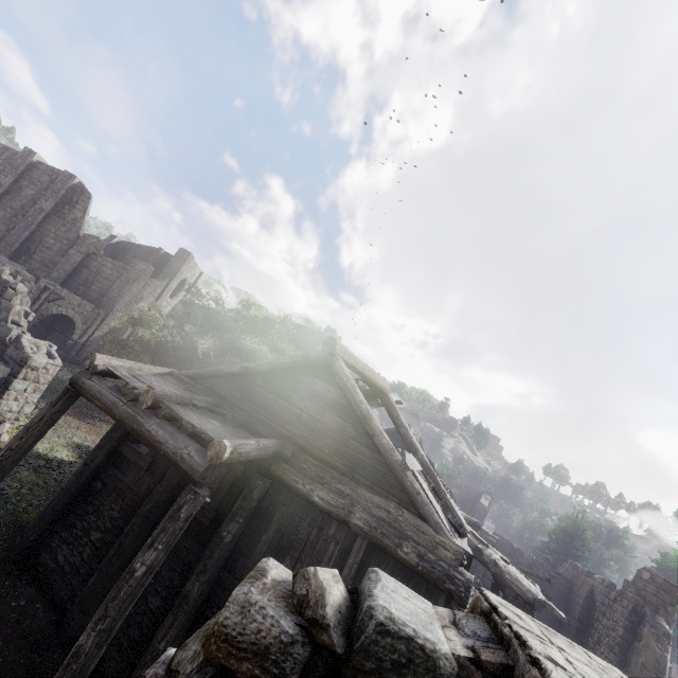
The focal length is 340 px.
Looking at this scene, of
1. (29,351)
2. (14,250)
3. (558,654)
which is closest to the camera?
(558,654)

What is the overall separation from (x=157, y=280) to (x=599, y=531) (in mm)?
73192

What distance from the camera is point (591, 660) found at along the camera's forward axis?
2.75 metres

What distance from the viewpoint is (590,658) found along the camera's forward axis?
2795 millimetres

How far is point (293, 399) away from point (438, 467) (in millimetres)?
42485

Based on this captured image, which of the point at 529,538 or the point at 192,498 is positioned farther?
the point at 529,538

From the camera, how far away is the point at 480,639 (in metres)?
2.51

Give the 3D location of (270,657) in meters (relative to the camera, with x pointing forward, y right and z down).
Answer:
(2.27, -0.46, 2.13)

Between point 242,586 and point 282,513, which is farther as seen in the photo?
point 282,513

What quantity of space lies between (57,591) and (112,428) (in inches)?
148

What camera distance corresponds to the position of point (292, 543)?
7.21m

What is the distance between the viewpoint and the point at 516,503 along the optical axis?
66.4 meters

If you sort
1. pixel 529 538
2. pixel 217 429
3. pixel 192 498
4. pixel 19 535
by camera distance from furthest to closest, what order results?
pixel 529 538 → pixel 19 535 → pixel 217 429 → pixel 192 498

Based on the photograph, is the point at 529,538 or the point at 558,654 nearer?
the point at 558,654

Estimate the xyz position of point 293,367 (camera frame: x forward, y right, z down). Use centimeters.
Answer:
(897, -119, 74)

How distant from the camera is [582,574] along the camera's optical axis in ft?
67.1

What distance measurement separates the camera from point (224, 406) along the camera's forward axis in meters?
9.21

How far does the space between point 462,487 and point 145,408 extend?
144 feet

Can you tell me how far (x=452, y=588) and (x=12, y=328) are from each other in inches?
725

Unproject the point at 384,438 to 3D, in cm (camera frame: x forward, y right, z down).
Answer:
(767, 102, 224)

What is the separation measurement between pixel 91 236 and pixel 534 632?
1476 inches

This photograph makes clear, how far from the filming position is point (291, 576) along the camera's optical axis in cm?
298

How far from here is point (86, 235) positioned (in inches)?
1172
